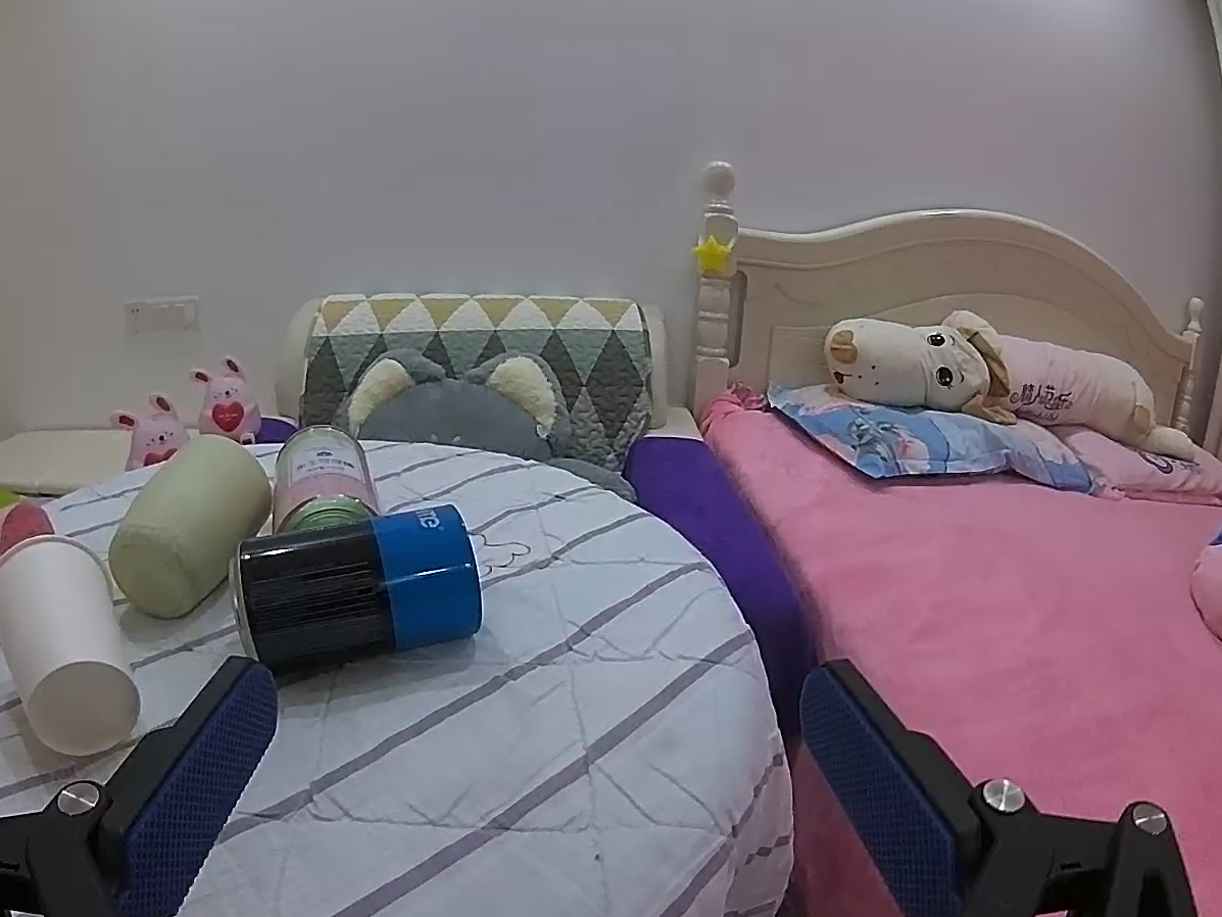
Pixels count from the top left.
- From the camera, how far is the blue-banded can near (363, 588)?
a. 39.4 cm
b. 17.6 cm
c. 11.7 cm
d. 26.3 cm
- d. 26.3 cm
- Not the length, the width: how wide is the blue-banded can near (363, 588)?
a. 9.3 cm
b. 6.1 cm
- b. 6.1 cm
